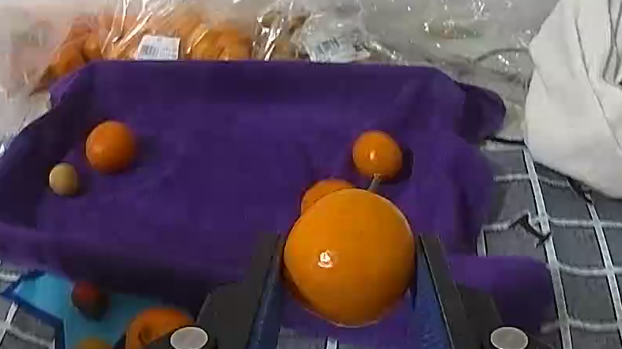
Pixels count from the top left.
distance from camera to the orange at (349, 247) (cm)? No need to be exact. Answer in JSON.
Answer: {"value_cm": 10}
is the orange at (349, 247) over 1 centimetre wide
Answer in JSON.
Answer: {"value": true}
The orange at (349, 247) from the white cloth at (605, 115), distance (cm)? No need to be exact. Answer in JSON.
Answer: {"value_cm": 25}
